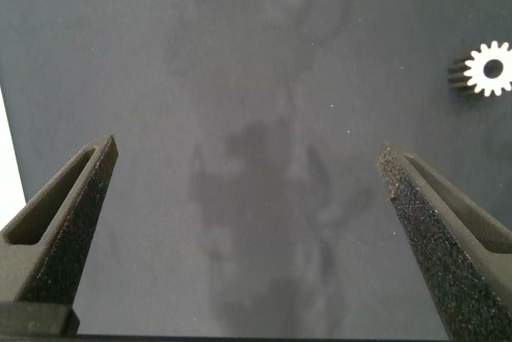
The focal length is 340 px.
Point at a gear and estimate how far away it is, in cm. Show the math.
Position in the image: (483, 72)
Edge pixels: (473, 51), (500, 94)
Span in pixels = sqrt((500 - 473)**2 + (94 - 51)**2) = 51 px
True span ~ 4.1 cm
Depth = focal length * true span / span in pixels = 340 * 4.1 / 51 = 27.3 cm
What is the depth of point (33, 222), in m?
0.085
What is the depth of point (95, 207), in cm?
10.5
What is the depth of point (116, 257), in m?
0.353
